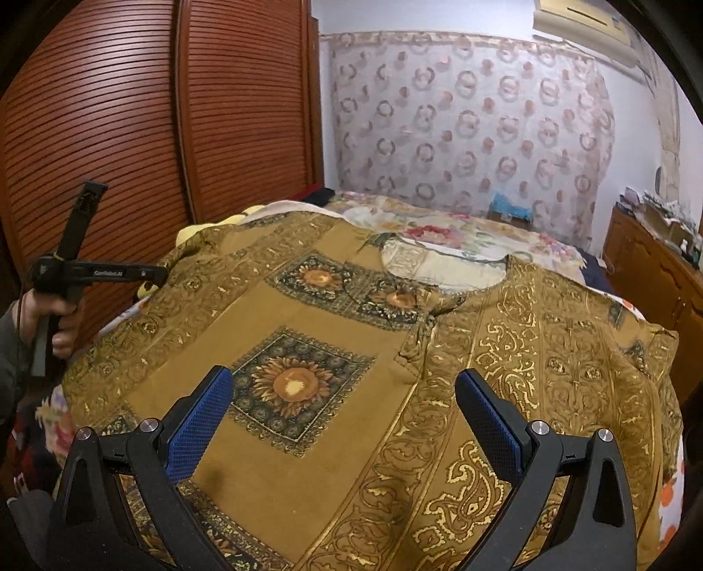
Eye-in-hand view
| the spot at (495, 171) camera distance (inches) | 63.4 |
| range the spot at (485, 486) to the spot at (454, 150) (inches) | 81.9 |
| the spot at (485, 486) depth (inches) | 4.5 |
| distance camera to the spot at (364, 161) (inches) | 80.9 |
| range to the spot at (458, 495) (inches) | 4.5 |
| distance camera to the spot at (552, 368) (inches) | 7.0 |
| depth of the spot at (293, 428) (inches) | 6.2 |
